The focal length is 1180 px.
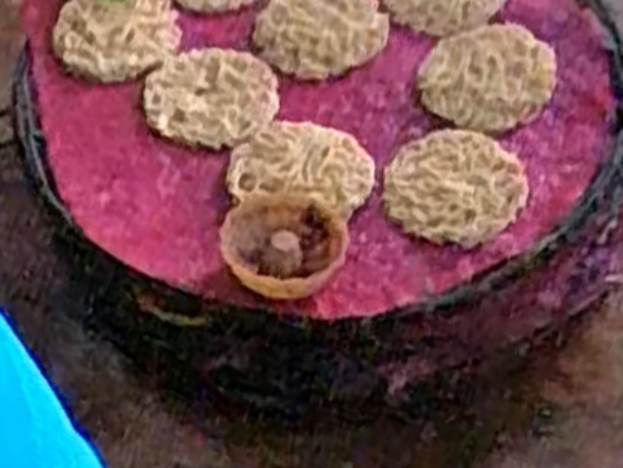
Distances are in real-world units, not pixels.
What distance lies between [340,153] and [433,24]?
4.52 inches

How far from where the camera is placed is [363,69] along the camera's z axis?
0.660 metres

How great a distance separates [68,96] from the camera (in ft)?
2.188

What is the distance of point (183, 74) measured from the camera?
2.211ft

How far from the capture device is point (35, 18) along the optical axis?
2.354 feet

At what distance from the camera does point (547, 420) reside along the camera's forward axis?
2.126 ft

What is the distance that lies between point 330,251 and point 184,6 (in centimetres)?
20.6

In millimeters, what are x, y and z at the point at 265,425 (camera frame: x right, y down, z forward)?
(-24, 99, 611)

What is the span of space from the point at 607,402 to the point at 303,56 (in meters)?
0.265

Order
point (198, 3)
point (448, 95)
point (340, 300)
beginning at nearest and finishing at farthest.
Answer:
1. point (340, 300)
2. point (448, 95)
3. point (198, 3)

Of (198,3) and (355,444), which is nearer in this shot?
(355,444)

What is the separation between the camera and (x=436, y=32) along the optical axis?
69.9 centimetres

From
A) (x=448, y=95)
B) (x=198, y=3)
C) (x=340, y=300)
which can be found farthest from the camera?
(x=198, y=3)

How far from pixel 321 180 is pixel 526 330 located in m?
0.133

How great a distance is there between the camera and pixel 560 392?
0.656 metres

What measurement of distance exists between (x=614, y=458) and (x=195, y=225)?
0.268 m

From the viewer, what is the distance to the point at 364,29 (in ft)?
2.238

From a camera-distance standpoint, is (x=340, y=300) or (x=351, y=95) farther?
(x=351, y=95)

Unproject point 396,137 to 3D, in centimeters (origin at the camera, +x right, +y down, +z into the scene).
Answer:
(4.7, -5.4, 65.9)

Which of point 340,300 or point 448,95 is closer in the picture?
point 340,300

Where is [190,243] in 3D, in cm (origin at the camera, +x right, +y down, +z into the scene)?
(-6.0, 0.5, 58.9)

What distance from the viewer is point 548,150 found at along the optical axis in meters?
0.638

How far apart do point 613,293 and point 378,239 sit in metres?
0.160
